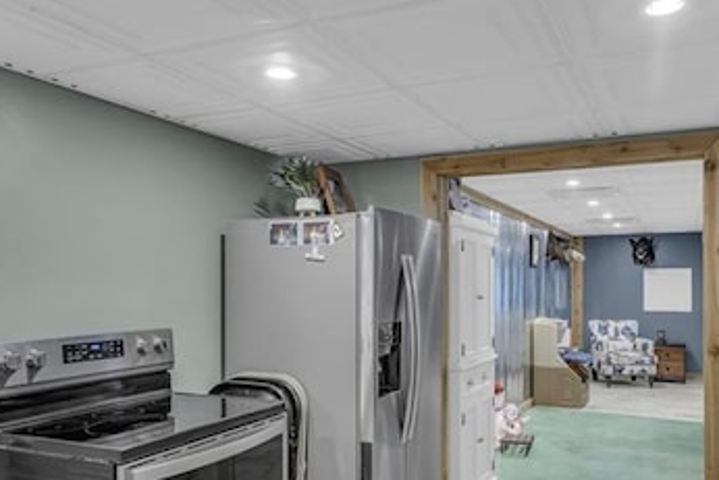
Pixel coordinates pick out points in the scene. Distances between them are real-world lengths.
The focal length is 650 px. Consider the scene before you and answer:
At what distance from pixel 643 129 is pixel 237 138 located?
81.2 inches

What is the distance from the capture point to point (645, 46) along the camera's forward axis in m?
2.12

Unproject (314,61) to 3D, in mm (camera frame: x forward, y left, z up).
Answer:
(2323, 147, 610)

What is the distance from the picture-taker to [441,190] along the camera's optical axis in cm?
387

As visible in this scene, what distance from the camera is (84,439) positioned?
2001 millimetres

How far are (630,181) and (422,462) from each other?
318 cm

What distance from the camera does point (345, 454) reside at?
9.68ft

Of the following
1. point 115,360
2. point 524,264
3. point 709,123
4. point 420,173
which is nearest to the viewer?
point 115,360

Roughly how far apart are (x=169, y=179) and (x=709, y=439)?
2.89m

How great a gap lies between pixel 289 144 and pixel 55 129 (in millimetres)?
1251

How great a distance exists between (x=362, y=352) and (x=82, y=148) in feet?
4.71

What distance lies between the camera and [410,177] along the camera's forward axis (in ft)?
12.7

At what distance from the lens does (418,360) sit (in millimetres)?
3298

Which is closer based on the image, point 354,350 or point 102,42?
point 102,42

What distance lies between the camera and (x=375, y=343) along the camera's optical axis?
117 inches

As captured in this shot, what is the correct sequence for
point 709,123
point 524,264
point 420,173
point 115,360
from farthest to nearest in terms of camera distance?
point 524,264 > point 420,173 > point 709,123 > point 115,360

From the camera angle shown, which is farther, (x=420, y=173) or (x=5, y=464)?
(x=420, y=173)

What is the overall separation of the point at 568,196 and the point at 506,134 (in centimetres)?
295

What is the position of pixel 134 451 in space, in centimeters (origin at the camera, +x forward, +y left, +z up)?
(187, 64, -61)

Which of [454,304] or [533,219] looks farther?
[533,219]

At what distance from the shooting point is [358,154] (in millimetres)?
3831

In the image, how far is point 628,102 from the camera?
9.04 feet

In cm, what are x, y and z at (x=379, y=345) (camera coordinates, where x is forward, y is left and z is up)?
(301, -10, -50)
